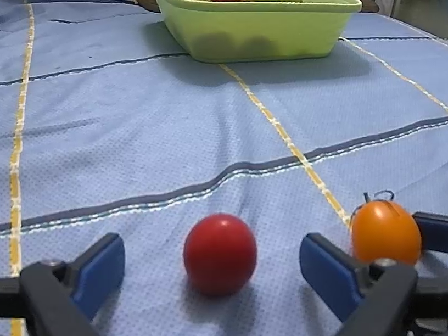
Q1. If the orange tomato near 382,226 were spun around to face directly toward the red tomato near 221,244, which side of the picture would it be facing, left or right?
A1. left

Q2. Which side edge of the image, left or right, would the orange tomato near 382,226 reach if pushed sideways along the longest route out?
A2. left

